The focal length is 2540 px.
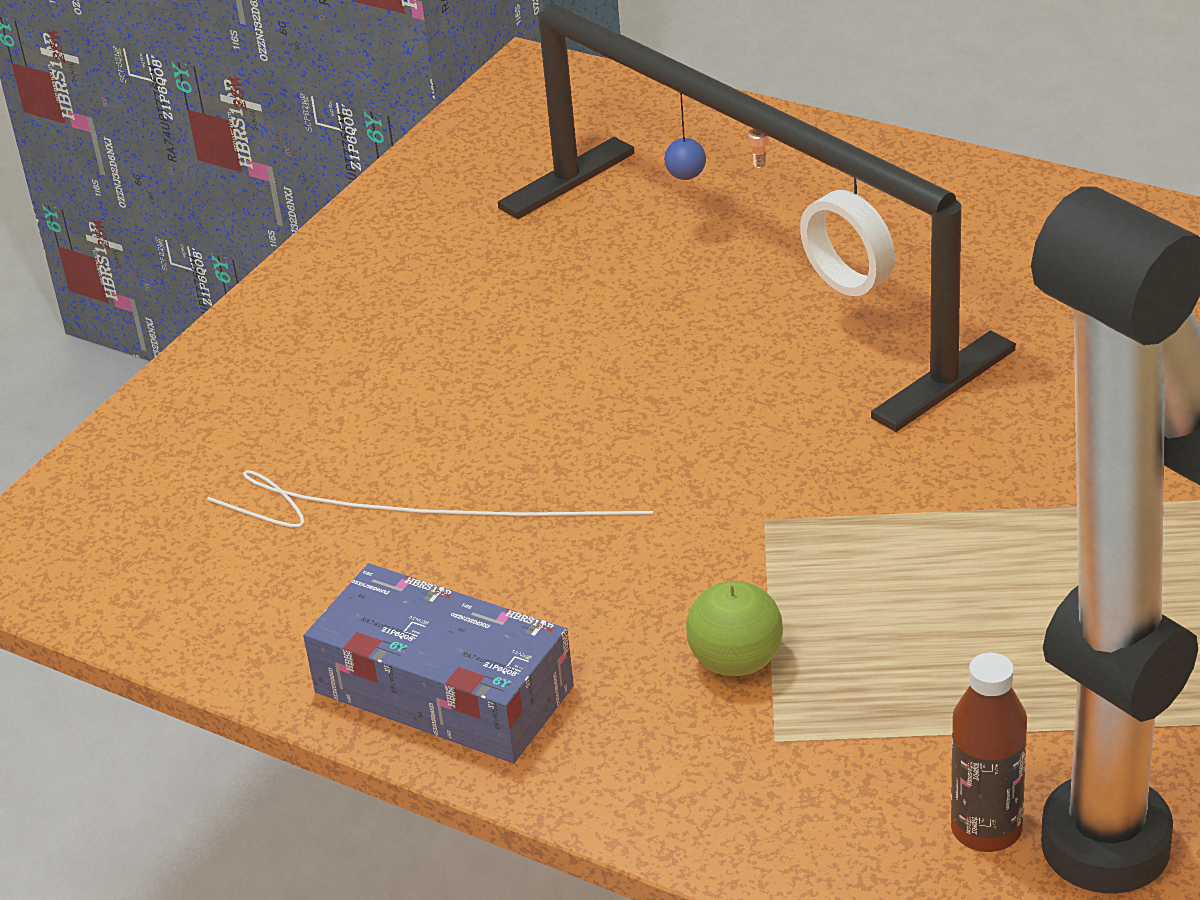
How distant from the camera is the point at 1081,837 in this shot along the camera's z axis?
5.911 feet

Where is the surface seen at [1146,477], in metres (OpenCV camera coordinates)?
(0.339, 0.017, 1.575)

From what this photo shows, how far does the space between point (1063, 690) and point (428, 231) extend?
87.2cm

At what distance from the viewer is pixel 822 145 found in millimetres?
2224

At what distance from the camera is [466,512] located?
2181 mm

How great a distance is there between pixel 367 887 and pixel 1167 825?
1.378 metres

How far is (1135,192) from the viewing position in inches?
97.92

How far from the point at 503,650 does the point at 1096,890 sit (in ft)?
1.575

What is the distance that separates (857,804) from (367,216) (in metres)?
0.936

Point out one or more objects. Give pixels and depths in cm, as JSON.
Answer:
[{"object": "box", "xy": [440, 661], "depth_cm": 195.0}, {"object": "bolt", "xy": [758, 147], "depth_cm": 230.0}]

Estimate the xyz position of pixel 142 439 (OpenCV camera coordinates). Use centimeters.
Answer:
(-41.4, -1.0, 229.9)

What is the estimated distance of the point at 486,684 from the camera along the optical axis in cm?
192.6

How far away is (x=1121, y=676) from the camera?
5.486 ft

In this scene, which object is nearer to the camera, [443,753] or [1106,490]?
[1106,490]

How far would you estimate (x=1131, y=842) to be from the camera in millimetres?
1795

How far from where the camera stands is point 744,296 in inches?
94.53

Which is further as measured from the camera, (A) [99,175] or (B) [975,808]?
(A) [99,175]

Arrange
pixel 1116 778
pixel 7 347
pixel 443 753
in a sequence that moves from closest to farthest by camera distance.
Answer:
pixel 1116 778, pixel 443 753, pixel 7 347
